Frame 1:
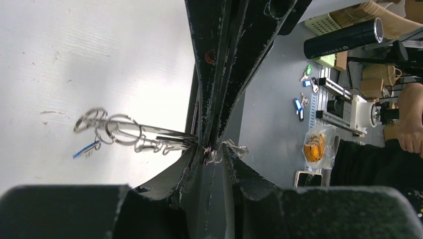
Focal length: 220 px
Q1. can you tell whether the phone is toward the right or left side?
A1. Right

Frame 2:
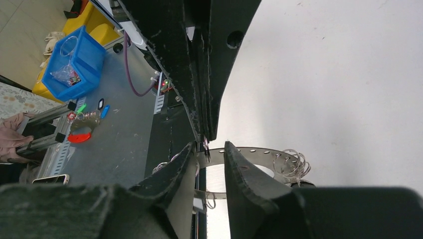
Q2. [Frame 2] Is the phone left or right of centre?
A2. Left

